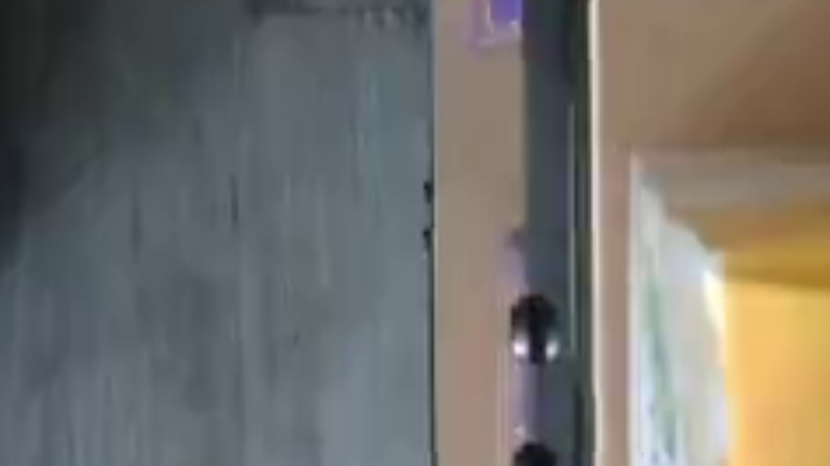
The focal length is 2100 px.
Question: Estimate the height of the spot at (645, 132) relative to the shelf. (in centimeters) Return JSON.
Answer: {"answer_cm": 0.0}

